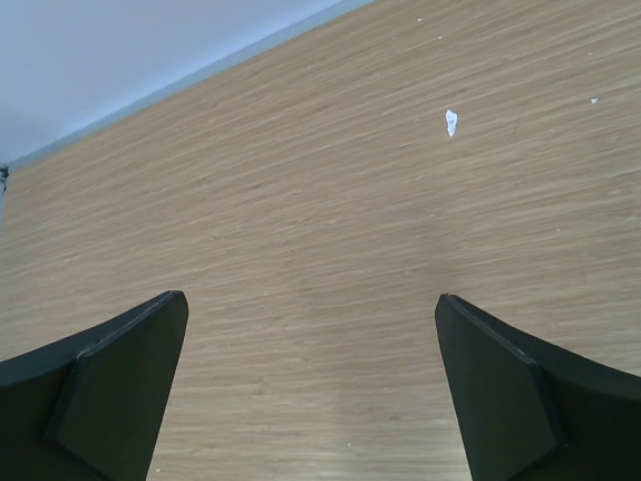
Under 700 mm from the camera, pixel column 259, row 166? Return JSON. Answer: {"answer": true}
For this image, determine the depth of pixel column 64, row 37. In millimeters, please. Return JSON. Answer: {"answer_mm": 574}
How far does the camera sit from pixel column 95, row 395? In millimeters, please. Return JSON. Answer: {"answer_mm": 89}
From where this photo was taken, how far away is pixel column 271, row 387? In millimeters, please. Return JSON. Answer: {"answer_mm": 432}
